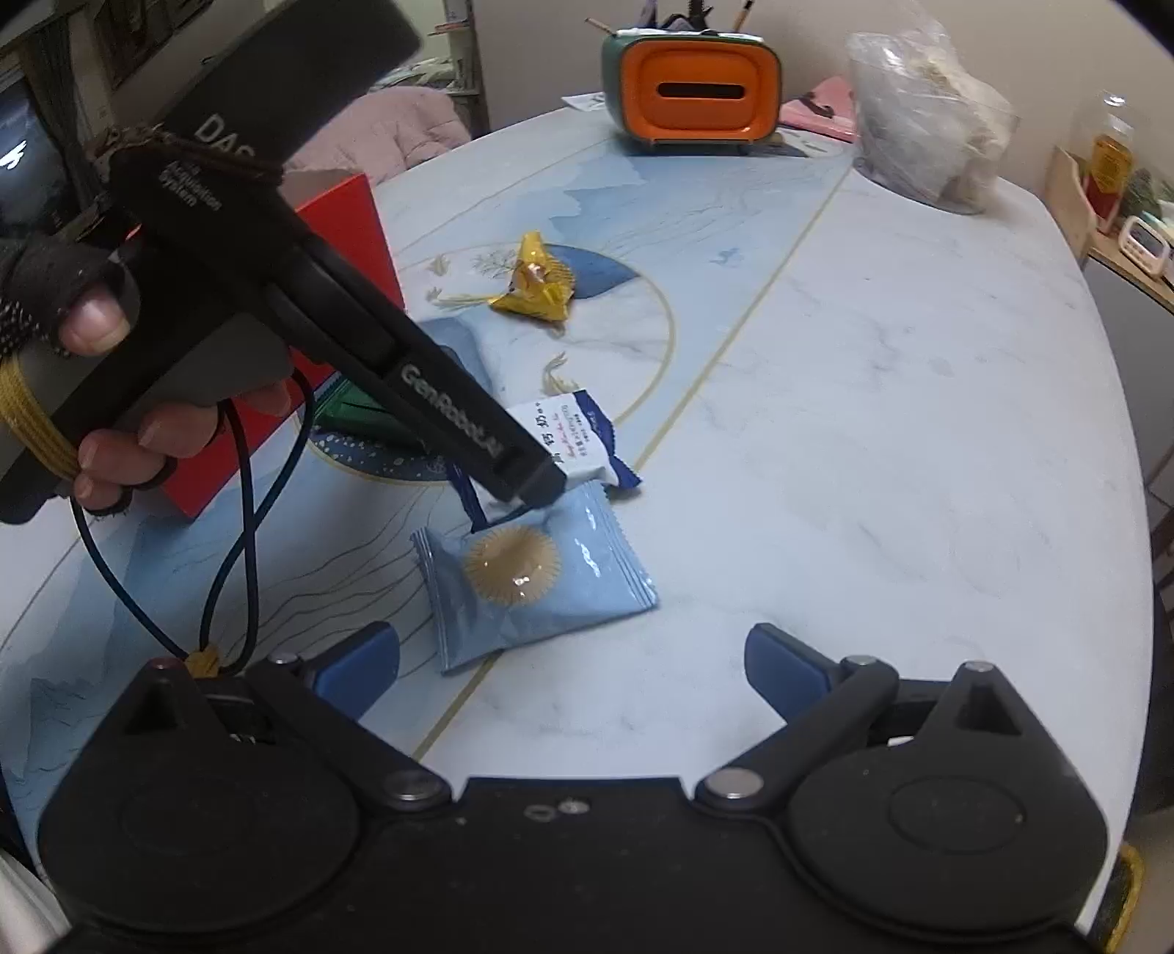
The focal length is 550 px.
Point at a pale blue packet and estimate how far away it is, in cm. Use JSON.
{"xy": [556, 571], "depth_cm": 21.1}
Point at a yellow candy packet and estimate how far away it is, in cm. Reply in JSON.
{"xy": [544, 282], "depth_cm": 30.4}
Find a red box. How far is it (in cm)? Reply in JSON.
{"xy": [336, 203], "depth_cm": 25.9}
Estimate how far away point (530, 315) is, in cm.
32.6
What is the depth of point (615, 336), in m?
0.310
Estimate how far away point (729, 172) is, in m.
0.477
